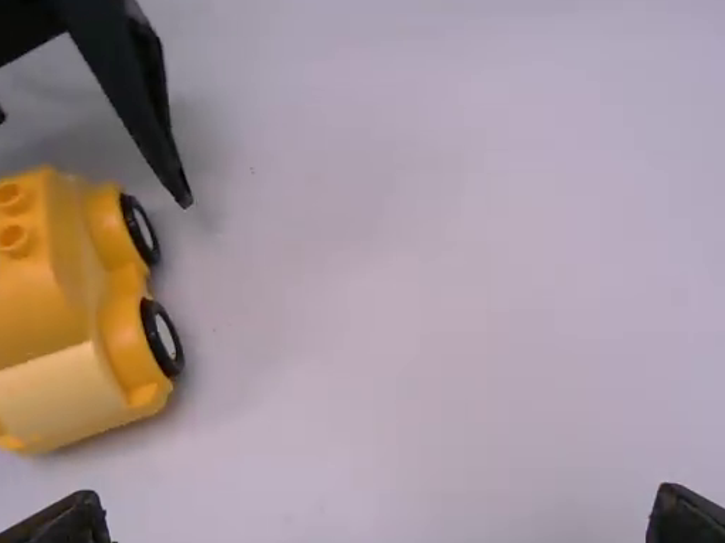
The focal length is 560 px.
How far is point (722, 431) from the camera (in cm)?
17.6
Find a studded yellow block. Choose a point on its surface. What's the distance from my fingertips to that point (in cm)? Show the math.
Where the fingertips would meet: at (378, 519), depth ≈ 9.5 cm
Studded yellow block: at (40, 274), depth ≈ 14.8 cm
Forward = object depth - fingertip depth = 14.8 - 9.5 = 5.3 cm
Right of the fingertips ≈ -9.1 cm
Down from the fingertips ≈ -4.6 cm
Distance = sqrt(forward^2 + right^2 + down^2) = sqrt(5.3^2 + (-9.1)^2 + (-4.6)^2) = 11.5 cm
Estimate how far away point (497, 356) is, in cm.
19.2
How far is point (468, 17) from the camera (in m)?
0.277
